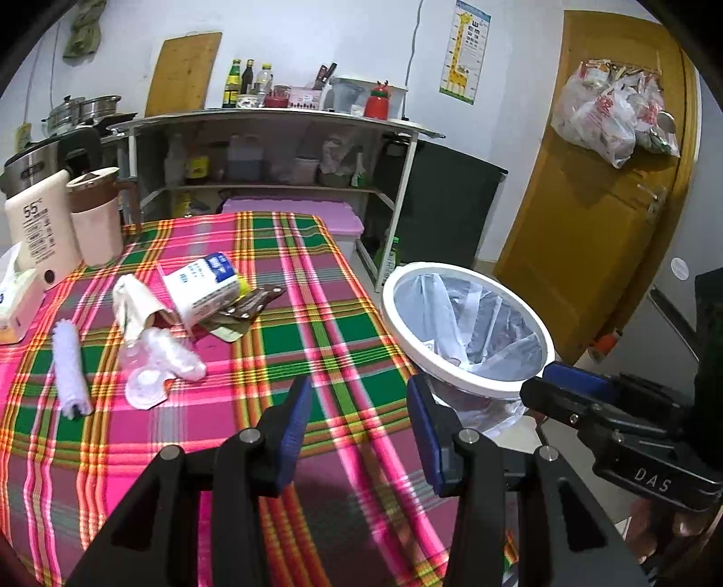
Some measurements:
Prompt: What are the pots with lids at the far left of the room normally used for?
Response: They are normally used for cooking food.

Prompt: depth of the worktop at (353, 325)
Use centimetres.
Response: 28.0

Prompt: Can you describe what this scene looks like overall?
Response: A table with a colourful plaid cloth has some litter and a few containers on it, and a lined bin stands beside it. Behind are a shelf unit crowded with bottles and kitchen items, and a wooden door with plastic bags hanging on it. Dark gripper jaws reach in from the bottom, and another gripper is at the right.

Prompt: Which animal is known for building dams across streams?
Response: The beaver

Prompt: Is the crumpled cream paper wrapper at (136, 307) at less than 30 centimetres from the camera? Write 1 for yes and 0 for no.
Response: 1

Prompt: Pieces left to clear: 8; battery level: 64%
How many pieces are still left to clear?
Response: 8 pieces

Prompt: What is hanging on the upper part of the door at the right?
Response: Several filled plastic bags are hanging there.

